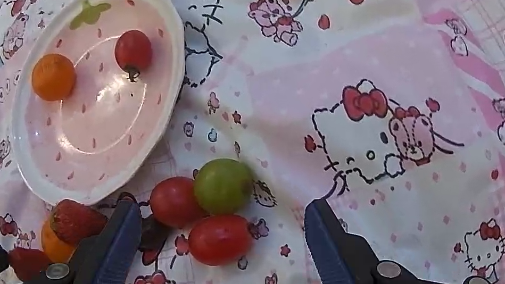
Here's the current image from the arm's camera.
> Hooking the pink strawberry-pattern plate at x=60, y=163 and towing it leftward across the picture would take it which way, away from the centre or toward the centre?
away from the centre
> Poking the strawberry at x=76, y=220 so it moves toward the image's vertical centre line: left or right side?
left
